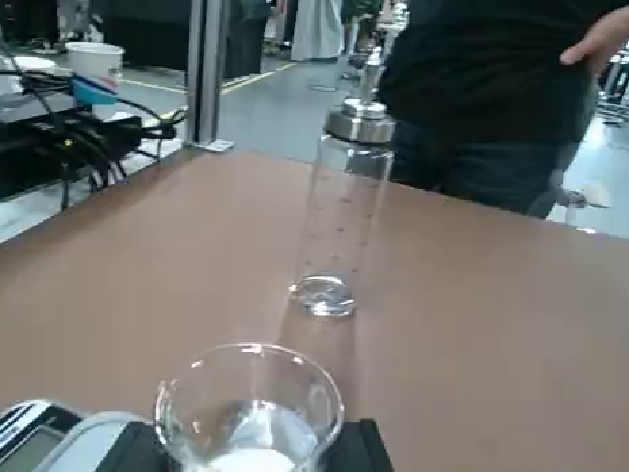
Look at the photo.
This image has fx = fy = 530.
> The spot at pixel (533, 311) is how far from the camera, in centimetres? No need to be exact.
51 centimetres
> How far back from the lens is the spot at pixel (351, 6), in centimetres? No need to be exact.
685 centimetres
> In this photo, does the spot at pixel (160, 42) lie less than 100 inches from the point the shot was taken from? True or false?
False
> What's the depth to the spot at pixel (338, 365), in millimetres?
386 millimetres
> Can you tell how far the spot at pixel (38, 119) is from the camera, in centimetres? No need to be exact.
60 centimetres
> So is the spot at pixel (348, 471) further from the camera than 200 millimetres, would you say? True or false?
False
